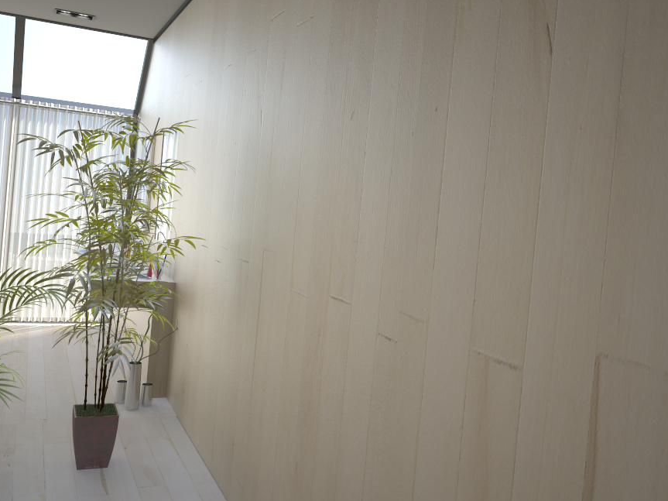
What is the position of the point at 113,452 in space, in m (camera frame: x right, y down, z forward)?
(-1.14, 1.05, 3.65)

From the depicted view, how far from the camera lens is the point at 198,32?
4.47 m

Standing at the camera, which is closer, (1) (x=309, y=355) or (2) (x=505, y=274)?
(2) (x=505, y=274)

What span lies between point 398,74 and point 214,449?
2274mm

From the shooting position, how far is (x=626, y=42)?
45.2 inches

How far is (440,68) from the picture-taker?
1698mm

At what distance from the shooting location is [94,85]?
634 inches

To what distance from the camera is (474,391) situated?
1504 millimetres

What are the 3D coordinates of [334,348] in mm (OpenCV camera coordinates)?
(1, 312, 2203)

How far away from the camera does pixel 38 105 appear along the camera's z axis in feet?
21.1

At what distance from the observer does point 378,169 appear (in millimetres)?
1984

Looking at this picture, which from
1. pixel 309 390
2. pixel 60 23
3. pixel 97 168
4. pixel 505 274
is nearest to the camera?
pixel 505 274

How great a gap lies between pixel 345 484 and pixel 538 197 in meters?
1.15

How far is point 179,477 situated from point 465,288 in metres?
2.36

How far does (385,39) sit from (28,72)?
1582 centimetres

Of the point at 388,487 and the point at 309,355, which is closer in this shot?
the point at 388,487

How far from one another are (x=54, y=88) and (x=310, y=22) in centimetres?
1505

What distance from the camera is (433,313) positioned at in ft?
5.49

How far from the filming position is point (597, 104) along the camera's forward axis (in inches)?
47.4

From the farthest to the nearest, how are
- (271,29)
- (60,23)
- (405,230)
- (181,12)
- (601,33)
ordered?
(60,23)
(181,12)
(271,29)
(405,230)
(601,33)

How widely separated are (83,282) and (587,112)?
2.46 m

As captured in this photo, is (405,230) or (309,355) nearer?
(405,230)

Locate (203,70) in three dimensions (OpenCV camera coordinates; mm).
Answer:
(-809, -1118, 4238)
